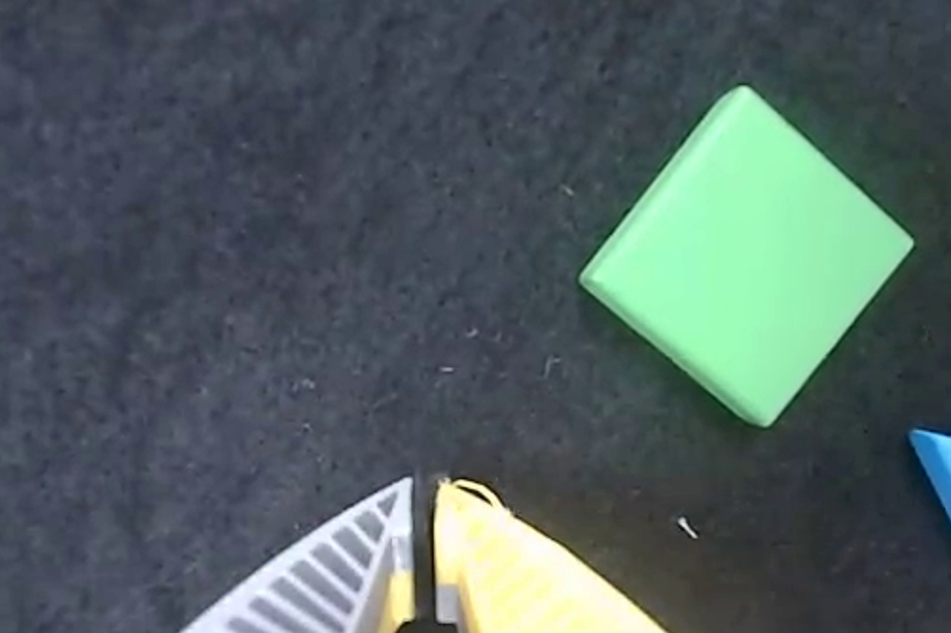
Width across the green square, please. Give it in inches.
1.4 in
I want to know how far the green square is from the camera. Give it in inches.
4.8 in
